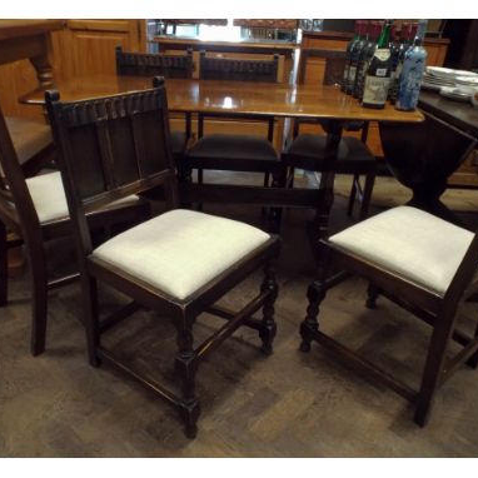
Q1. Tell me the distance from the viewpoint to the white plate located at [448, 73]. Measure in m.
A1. 2.557 m.

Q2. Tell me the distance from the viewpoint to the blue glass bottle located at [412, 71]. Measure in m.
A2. 2.151 m.

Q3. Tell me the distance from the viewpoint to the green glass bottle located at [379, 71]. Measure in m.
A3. 2.158 m.

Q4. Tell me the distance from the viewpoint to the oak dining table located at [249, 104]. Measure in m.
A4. 2.222 m.

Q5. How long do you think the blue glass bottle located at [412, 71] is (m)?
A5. 0.308 m.

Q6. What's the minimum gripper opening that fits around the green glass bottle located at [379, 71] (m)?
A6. 0.082 m.

